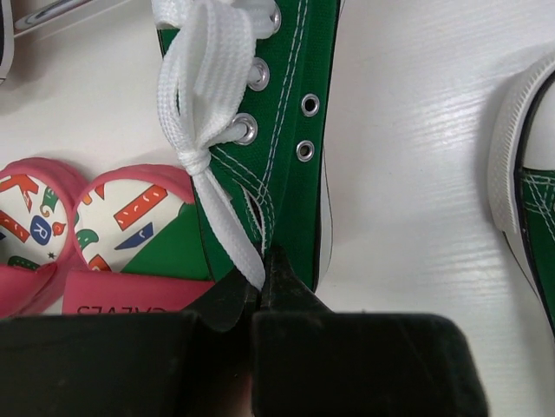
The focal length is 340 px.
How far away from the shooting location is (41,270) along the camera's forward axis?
247mm

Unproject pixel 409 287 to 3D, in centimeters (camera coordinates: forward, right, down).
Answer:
(22.3, 8.6, 4.9)

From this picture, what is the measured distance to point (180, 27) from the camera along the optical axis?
10.1cm

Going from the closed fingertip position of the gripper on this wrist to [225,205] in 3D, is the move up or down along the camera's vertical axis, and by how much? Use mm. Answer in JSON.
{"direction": "up", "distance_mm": 19}

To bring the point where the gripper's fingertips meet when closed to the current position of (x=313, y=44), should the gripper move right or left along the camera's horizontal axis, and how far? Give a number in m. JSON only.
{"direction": "right", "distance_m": 0.018}

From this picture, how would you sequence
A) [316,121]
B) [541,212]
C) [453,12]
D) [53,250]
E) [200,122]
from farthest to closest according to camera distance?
[53,250]
[453,12]
[541,212]
[316,121]
[200,122]

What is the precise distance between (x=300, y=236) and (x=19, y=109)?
0.975 feet

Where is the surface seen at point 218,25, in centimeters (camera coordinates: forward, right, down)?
(9.6, -1.7, -5.3)

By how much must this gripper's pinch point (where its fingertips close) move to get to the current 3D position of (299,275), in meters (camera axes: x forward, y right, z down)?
(-0.002, 0.014, 0.011)

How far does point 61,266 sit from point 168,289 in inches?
5.28

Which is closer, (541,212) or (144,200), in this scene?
(541,212)

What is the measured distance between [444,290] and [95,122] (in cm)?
29.0

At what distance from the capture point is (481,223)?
8.18 inches

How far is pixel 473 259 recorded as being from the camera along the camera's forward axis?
211mm

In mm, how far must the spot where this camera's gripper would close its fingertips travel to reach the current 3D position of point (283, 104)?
62

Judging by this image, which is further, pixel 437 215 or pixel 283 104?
pixel 437 215

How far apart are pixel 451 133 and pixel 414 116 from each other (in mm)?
24

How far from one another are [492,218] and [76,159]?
0.32m

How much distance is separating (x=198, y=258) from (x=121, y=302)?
4.7cm

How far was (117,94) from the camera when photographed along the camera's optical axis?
0.27m

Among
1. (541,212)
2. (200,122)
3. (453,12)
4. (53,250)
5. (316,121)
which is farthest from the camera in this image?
(53,250)

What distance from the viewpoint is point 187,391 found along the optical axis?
0.04 metres

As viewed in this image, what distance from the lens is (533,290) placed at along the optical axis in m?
0.20

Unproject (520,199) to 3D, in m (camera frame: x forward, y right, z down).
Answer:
(0.174, 0.125, -0.007)

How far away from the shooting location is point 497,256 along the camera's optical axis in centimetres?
20.7

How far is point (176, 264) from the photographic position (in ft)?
0.65

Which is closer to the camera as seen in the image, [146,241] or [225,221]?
[225,221]
